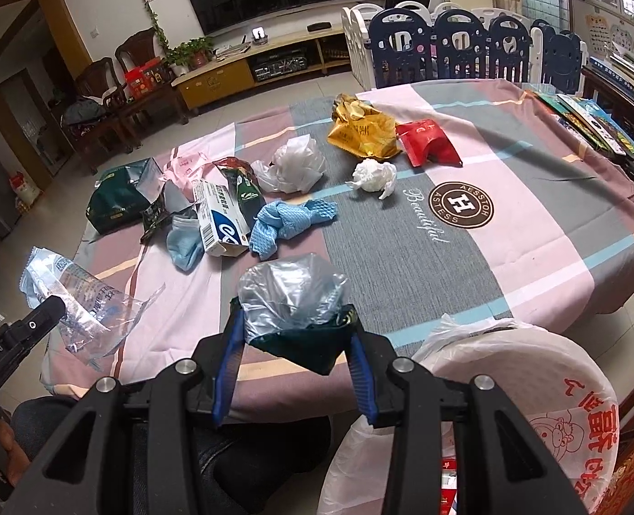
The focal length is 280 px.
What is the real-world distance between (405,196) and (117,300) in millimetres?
314

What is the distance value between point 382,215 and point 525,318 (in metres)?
0.19

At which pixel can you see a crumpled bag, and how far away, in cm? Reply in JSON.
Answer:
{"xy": [295, 306], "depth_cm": 11.0}

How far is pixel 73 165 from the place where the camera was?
2.55 m

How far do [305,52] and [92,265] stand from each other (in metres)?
2.20

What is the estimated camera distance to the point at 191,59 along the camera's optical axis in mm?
1710

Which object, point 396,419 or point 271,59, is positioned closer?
point 396,419

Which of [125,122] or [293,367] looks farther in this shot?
[125,122]

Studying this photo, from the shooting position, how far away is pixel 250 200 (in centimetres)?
30.8

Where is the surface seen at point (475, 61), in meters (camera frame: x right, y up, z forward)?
(0.958, 1.110, 1.127)

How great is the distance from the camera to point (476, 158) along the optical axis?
338mm

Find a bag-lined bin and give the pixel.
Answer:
(542, 379)

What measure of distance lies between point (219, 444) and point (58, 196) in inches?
140.15

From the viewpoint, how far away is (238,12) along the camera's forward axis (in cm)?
163.9

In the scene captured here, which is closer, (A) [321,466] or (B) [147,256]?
(B) [147,256]

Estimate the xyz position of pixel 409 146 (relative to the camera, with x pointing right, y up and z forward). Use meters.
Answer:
(0.128, 0.148, 0.345)

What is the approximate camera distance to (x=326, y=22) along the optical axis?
1759mm

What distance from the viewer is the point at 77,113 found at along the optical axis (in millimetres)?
1617

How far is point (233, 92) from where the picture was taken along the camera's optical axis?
1.92 m
